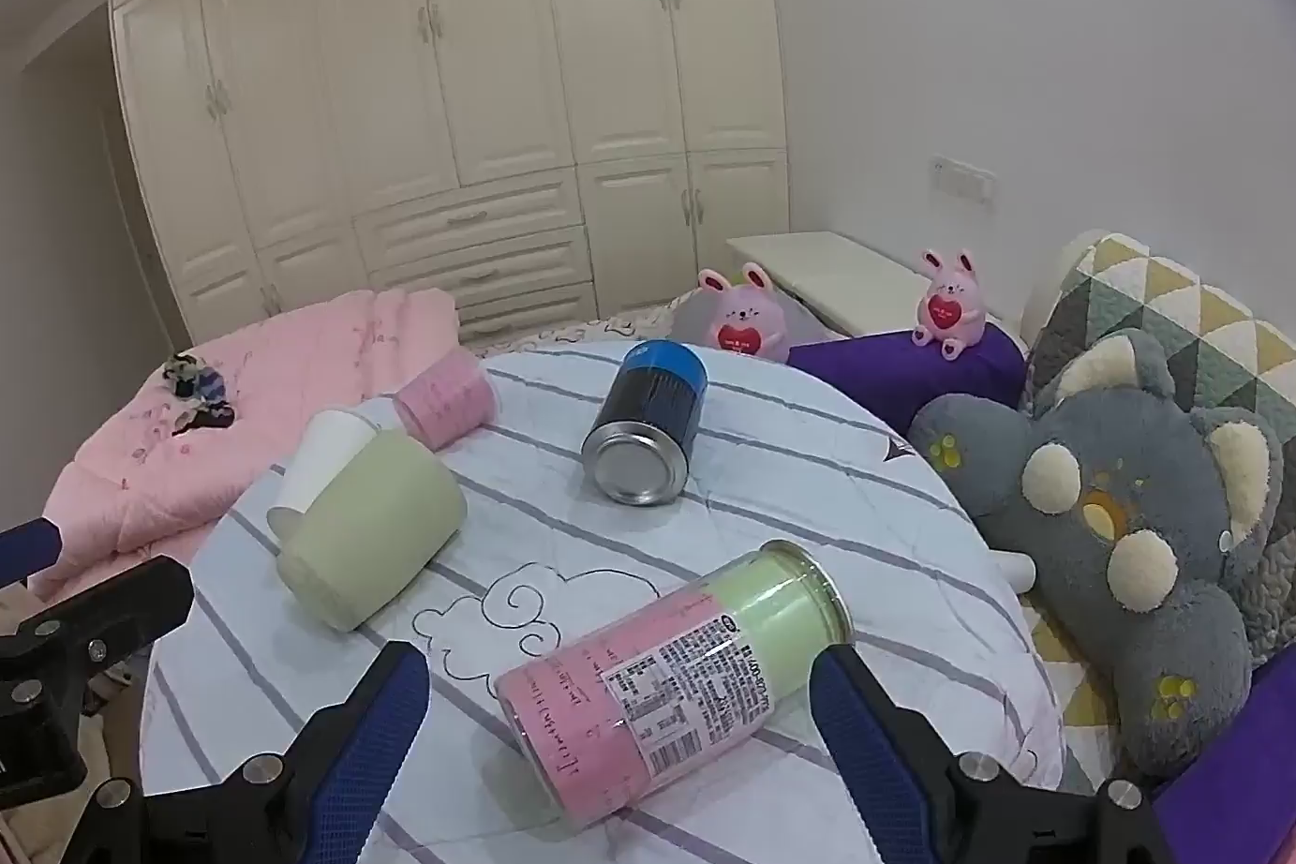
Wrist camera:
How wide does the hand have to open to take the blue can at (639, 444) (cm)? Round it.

6 centimeters

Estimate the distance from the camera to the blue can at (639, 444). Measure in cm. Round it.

33 centimeters

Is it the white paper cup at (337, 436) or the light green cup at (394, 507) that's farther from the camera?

the white paper cup

